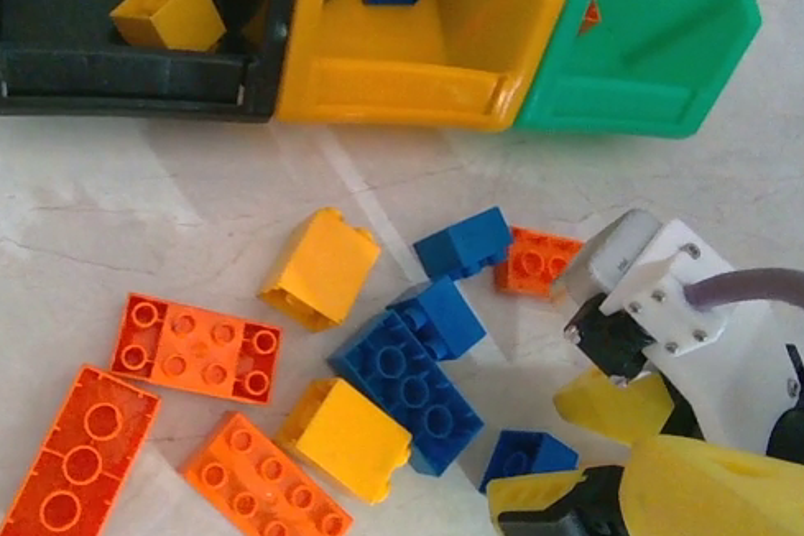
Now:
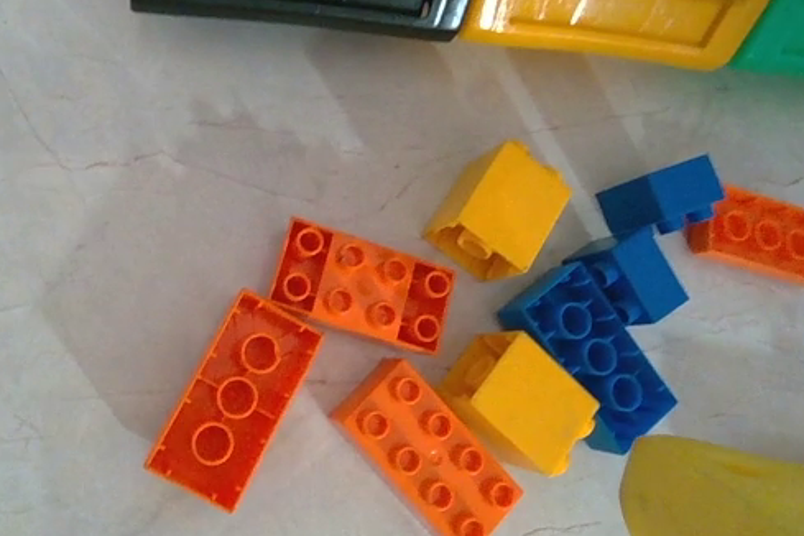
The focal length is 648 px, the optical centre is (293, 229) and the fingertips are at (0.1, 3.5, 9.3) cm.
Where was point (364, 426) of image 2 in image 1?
[203, 478]
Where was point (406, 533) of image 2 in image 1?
out of view
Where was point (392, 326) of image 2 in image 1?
[225, 383]
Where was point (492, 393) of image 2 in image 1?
[313, 436]
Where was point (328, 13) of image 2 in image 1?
[151, 106]
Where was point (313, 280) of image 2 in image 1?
[150, 348]
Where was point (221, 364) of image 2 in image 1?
[66, 435]
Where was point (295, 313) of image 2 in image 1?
[133, 381]
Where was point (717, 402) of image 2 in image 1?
[529, 417]
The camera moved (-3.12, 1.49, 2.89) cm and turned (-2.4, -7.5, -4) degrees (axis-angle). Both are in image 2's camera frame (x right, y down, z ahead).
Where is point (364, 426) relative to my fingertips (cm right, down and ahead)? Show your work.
Match in image 1: (203, 478)
Lens distortion: small
With the camera's turn undone = (203, 478) rotated by (2.4, 7.5, 4) degrees = (273, 441)
Parallax in x = 273 - 364 = -91 px
Pixels from centre = 273 - 293 = -20 px
Depth = (focal length * move right - pixels from centre * move ahead) / parallax = (648 * (-3.12) - (-20) * 2.89) / (-91) = (-2021.76 - (-57.8)) / (-91) = -1963.96 / (-91) = 21.6 cm
Right of the camera = (x - centre x) * depth / focal length = (364 - 293) * 21.6 / 648 = 2.4 cm
Down from the camera = (y - centre y) * depth / focal length = (426 - 229) * 21.6 / 648 = 6.6 cm
From the fingertips = (right, down, depth) - fingertips = (2.4, 6.6, 21.6) - (0.1, 3.5, 9.3) = (2.3, 3.1, 12.3) cm
Between the fingers? no
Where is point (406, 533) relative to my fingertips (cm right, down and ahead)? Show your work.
Match in image 1: out of view, so can't triangulate
Depth: about 23.1 cm
Right of the camera: about 4.1 cm
Down from the camera: about 11.0 cm
From the fingertips = (right, down, depth) - fingertips = (4.1, 11.0, 23.1) - (0.1, 3.5, 9.3) = (4.0, 7.5, 13.8) cm
Between the fingers? no
